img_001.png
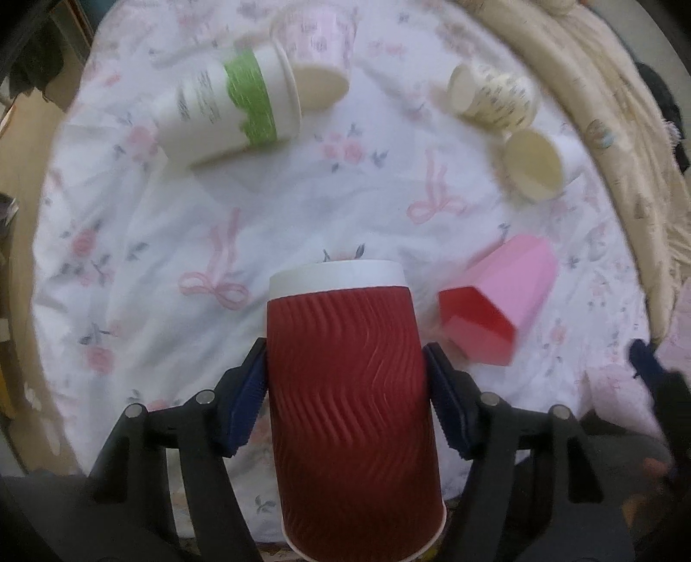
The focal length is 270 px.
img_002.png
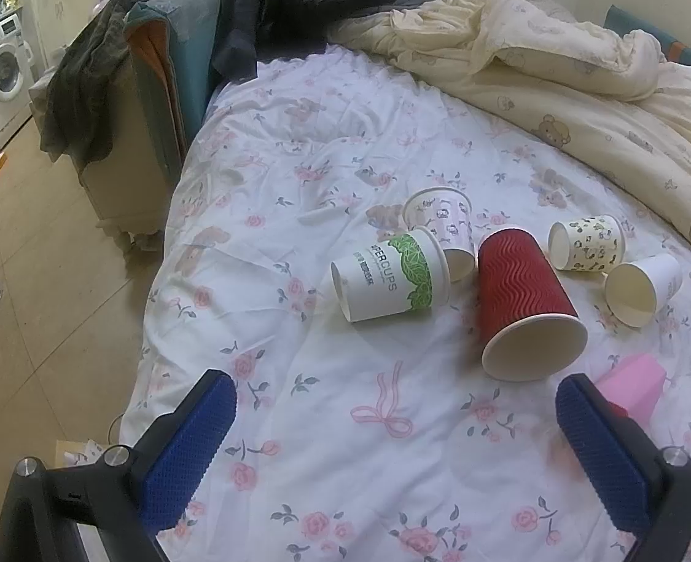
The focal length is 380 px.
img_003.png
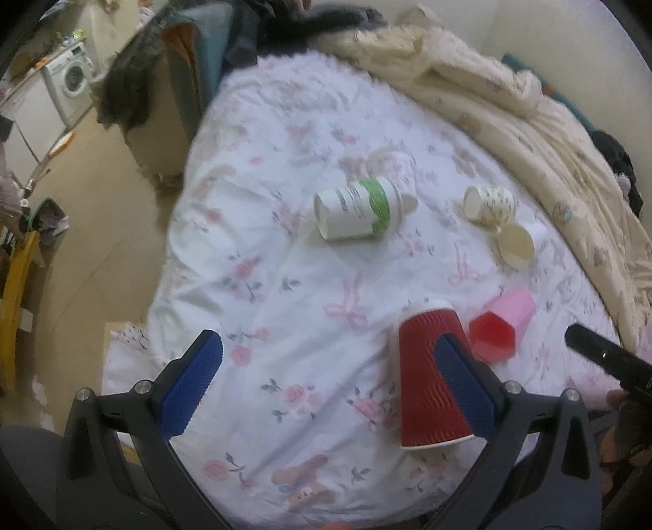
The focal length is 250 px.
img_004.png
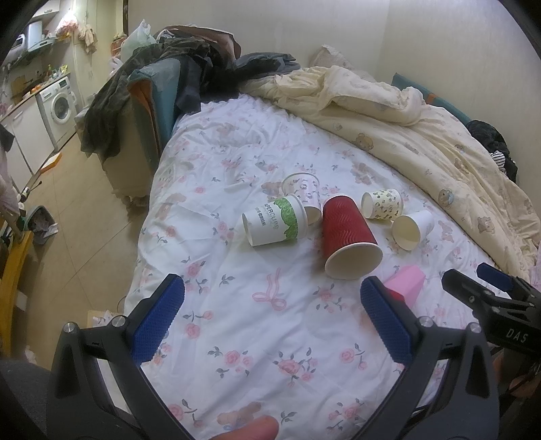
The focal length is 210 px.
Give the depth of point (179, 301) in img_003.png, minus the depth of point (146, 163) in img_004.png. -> -52.4 cm.
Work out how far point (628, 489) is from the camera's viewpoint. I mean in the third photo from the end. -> 5.6 cm.
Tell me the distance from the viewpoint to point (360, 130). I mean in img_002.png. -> 51.9 cm.
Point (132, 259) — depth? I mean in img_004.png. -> 78.0 cm.
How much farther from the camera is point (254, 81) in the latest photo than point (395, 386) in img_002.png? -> 48.9 cm.
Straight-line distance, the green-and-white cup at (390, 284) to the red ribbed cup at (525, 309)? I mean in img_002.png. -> 10.3 cm.
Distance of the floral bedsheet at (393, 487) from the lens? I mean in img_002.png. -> 23.2 cm.
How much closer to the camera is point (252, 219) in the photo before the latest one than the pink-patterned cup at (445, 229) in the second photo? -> 6.6 cm.
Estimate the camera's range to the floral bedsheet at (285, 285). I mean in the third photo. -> 25.0 cm.
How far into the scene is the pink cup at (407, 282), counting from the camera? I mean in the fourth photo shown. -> 24.0 cm.
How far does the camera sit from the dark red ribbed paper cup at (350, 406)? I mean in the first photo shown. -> 7.9 cm.
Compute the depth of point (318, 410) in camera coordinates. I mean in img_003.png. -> 19.0 cm.
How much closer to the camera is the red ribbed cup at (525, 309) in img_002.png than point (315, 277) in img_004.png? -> 4.9 cm.
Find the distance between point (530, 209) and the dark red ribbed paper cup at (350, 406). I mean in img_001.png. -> 25.2 cm.
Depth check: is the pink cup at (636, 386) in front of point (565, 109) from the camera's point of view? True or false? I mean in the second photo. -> True.
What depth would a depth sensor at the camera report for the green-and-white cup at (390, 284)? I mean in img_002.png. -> 28.7 cm.
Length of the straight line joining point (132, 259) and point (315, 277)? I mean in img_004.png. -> 85.4 cm.
